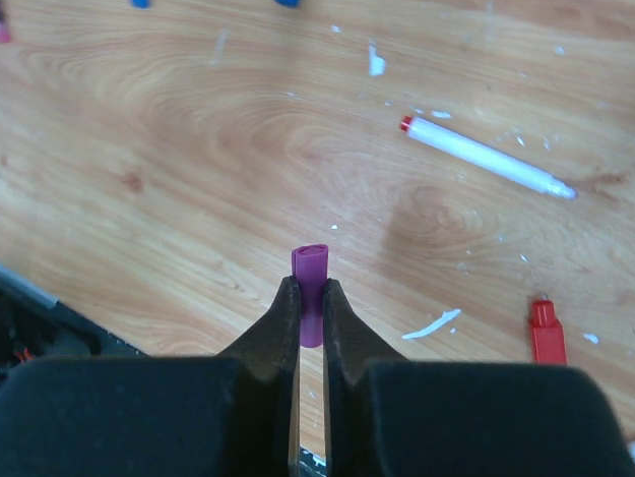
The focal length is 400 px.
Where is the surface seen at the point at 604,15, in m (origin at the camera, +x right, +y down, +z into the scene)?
(0.119, -0.093, 0.162)

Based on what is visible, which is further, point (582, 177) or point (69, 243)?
point (69, 243)

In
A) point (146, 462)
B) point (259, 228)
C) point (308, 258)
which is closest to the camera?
point (146, 462)

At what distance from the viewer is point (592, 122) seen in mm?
169

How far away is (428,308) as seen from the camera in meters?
0.206

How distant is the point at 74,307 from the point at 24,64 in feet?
0.597

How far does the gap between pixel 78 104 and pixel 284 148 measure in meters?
0.161

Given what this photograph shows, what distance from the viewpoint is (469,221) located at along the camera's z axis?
0.193 m

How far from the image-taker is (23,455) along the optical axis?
30 mm

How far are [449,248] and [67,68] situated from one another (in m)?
0.277

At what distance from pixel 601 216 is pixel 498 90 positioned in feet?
0.238

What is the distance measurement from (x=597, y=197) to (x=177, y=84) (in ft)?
0.764

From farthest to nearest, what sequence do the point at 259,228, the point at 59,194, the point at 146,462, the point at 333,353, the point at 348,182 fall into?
1. the point at 59,194
2. the point at 259,228
3. the point at 348,182
4. the point at 333,353
5. the point at 146,462

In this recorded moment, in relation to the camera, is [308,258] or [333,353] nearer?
[333,353]

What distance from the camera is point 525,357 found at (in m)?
0.193

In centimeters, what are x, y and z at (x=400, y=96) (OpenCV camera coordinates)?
(4.1, -7.1, 19.5)

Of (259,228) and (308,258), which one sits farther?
(259,228)

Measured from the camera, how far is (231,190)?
237 mm

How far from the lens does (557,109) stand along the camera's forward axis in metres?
0.173

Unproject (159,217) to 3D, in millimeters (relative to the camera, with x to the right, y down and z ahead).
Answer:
(-105, -14, 260)

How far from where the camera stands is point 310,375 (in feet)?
0.778

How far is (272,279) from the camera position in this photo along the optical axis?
236 mm

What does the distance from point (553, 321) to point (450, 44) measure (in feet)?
0.449
